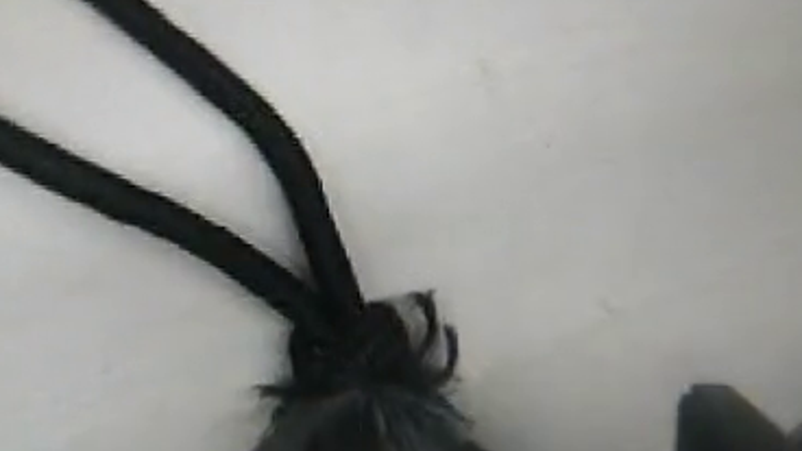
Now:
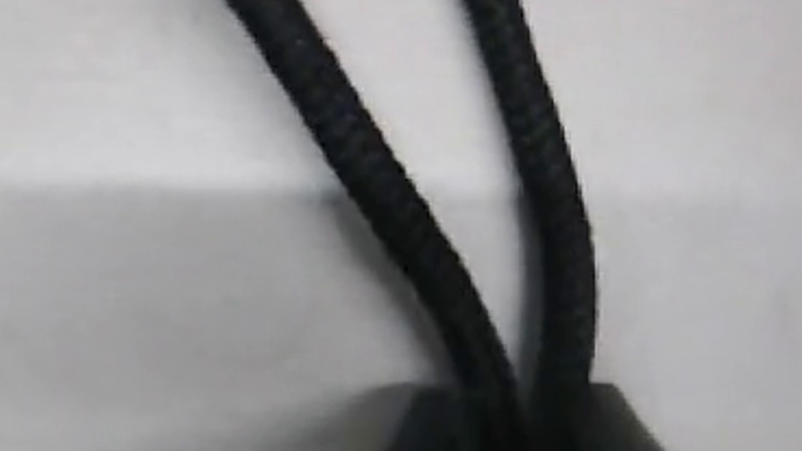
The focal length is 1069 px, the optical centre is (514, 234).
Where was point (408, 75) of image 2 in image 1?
[179, 1]
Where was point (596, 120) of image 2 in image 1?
out of view
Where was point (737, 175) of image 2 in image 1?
[422, 4]
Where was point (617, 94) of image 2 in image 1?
out of view
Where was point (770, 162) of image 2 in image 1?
out of view
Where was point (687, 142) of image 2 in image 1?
out of view
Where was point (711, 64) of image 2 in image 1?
out of view
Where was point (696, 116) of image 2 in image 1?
out of view
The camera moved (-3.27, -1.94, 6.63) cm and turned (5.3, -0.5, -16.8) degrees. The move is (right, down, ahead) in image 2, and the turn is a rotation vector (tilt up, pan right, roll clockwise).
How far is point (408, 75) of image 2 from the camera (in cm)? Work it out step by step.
Same point in image 1: (179, 1)
Lens distortion: small
Without the rotation = (179, 1) rotated by (-5.3, 0.5, 16.8) degrees = (261, 19)
Disparity in x = 261 − 408 = -147 px
Pixels from centre = 261 − 514 = -253 px
Depth = (focal length × move right − pixels from centre × move ahead) ÷ disparity = (1069 × (-3.27) − (-253) × 6.63) ÷ (-147) = (-3495.63 − (-1677.39)) ÷ (-147) = -1818.24 ÷ (-147) = 12.4 cm
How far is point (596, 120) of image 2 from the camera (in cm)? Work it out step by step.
Same point in image 1: out of view, so can't triangulate
Estimated depth ≈ 13.0 cm
